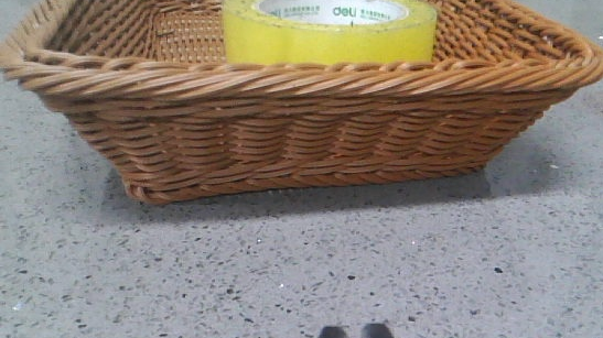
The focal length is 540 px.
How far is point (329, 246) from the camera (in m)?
0.224
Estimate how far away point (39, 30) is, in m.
0.207
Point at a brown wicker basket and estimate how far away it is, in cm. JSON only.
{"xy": [192, 126], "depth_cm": 19.0}
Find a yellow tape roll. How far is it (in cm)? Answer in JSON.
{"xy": [326, 29], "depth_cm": 24.0}
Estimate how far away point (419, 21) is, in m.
0.270
